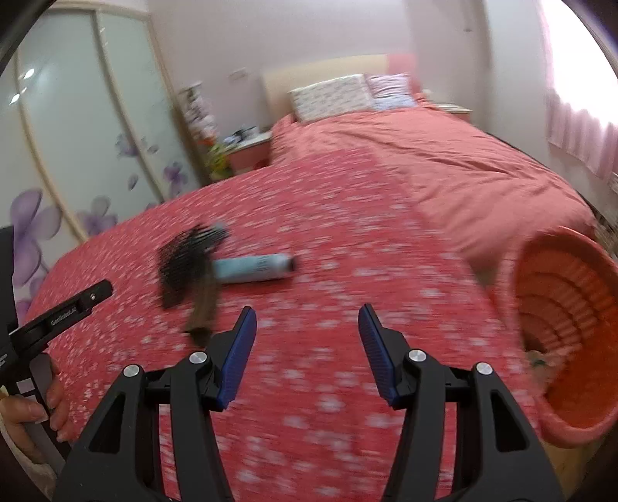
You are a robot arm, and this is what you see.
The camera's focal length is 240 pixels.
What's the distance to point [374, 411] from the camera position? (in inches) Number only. 4.9
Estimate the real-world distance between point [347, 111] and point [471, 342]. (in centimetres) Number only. 196.0
